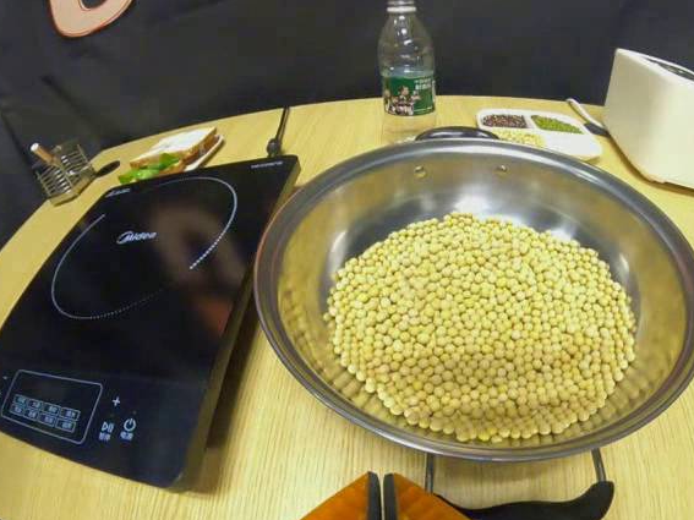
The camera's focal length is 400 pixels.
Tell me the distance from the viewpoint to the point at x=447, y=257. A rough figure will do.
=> ~26 cm
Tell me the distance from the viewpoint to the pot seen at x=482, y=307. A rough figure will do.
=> ~23 cm
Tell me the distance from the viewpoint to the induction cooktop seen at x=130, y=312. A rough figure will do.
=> ~23 cm
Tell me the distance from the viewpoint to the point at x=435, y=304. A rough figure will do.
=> ~23 cm
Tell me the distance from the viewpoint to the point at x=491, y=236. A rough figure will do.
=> ~27 cm
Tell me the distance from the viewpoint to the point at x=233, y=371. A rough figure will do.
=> ~24 cm
